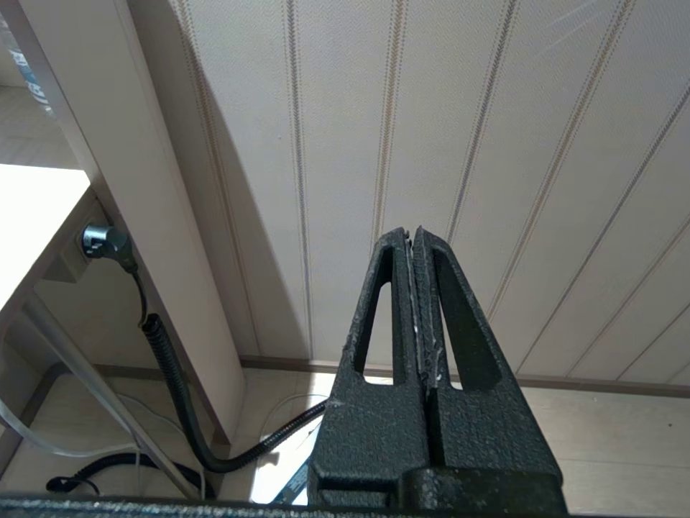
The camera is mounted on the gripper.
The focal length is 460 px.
Prompt: Tell me how far into the scene the spot at pixel (675, 447) sits, measured from the camera. Use inches.
Response: 39.5 inches.

Prompt: Quick one: depth of the spot at pixel (499, 143)? Use inches.
Response: 23.9 inches.

Prompt: i need the depth for the spot at pixel (51, 60)
Use inches.
Response: 14.9 inches.

Prompt: Roughly how far is the spot at pixel (87, 446) from the spot at pixel (499, 143) in the actual scene? Use inches.
Response: 41.4 inches.

Prompt: What is the depth separation between the spot at pixel (604, 188) and the spot at pixel (221, 463), the farther of the two? Use inches.
Response: 12.2 inches.

Prompt: For this image, determine the depth of the spot at pixel (87, 446). Use inches.
Response: 41.0 inches.

